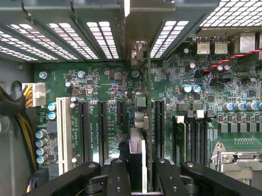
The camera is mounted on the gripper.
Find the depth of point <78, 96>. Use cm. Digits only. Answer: 17
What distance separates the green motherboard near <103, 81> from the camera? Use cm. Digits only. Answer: 17
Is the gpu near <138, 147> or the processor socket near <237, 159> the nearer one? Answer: gpu
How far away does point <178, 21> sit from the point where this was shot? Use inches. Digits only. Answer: 3
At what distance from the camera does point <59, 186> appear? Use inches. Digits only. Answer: 3
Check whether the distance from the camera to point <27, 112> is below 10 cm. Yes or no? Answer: no
